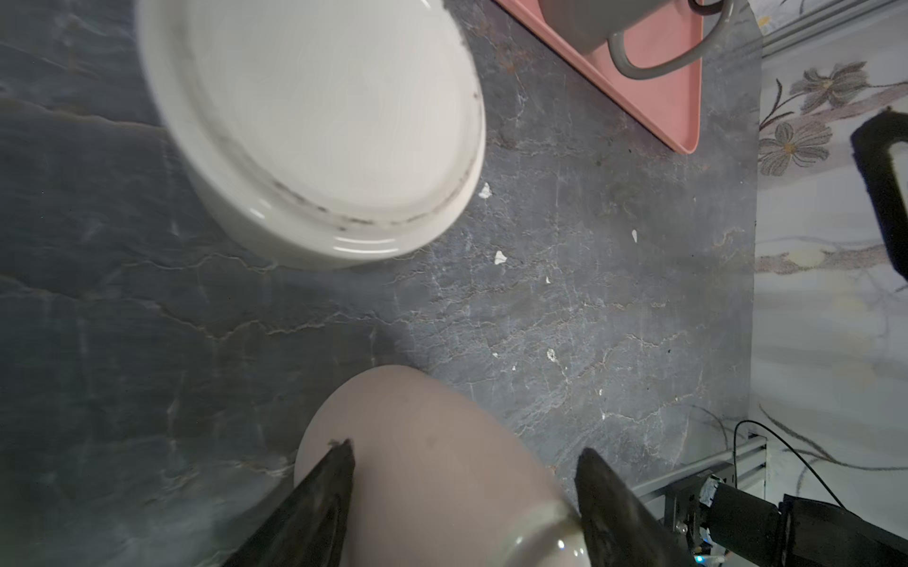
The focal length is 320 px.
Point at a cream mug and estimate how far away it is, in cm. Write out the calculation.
Pixel: (319, 123)
Endpoints: (168, 134), (485, 134)
Size in pixels = 485 − 168 = 317 px
True size ≈ 7.4 cm
Distance from the camera = focal length × true size / size in pixels = 320 × 7.4 / 317 = 7.5 cm
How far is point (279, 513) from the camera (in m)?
0.066
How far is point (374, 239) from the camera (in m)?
0.080
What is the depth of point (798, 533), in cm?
29.6
